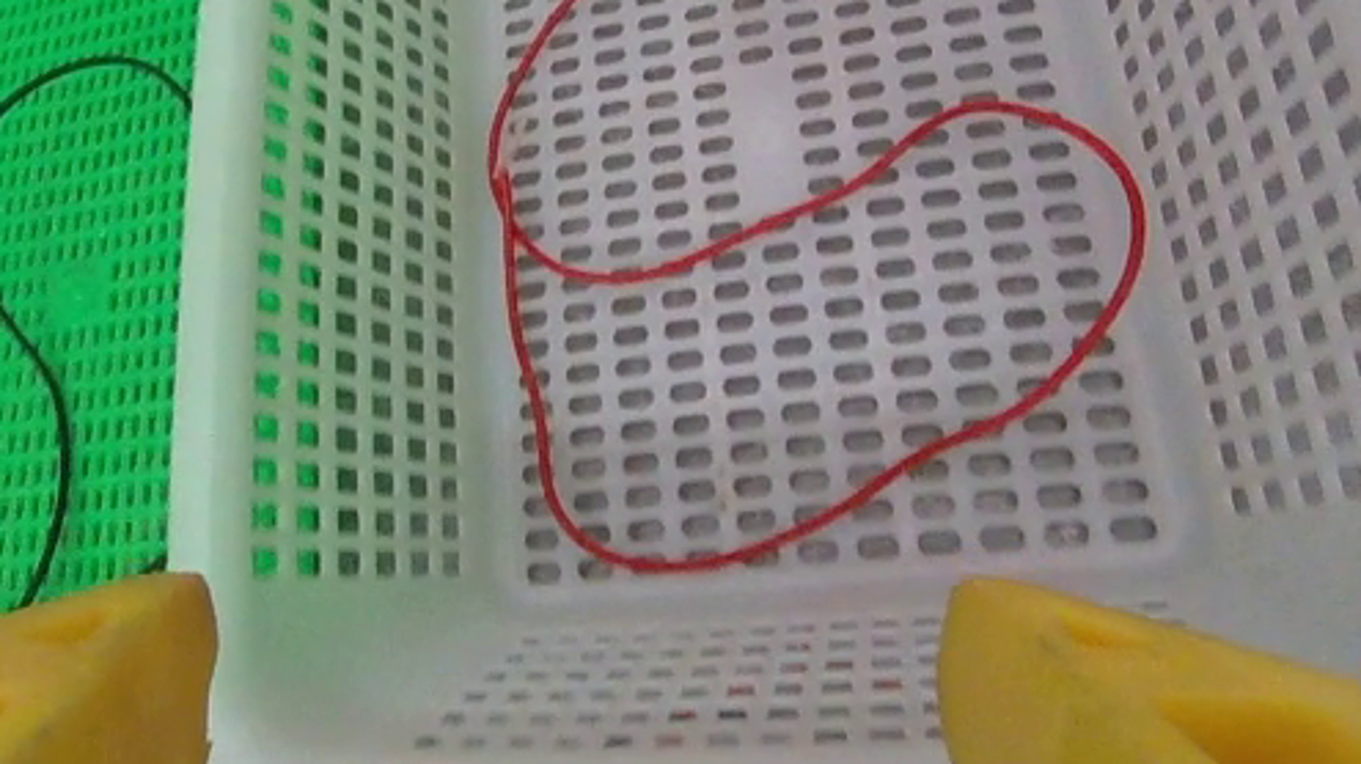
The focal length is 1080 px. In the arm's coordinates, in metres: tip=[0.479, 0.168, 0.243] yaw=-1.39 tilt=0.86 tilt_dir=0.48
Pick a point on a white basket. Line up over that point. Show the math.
White basket: pixel (240, 127)
Going straight down, the gripper lands at: (833, 628)
Gap right in the image: about -0.129 m
Gap up in the image: about 0.119 m
Image right, in the arm's axes = (cos(yaw), sin(yaw)) = (cos(-1.39), sin(-1.39)) = (0.180, -0.984)
Image up, in the arm's axes = (-sin(yaw), cos(yaw)) = (0.984, 0.180)
Move = gap right * image right + gap up * image up = -0.129 * (0.180, -0.984) + 0.119 * (0.984, 0.180) = (0.094, 0.148) m
New position = tip + move = (0.479, 0.168) + (0.094, 0.148) = (0.573, 0.316) m
Length of the move = sqrt(0.094^2 + 0.148^2) = 0.175 m
Lined up to begin with (within 0.02 m)? 0.175 >= 0.02, so no
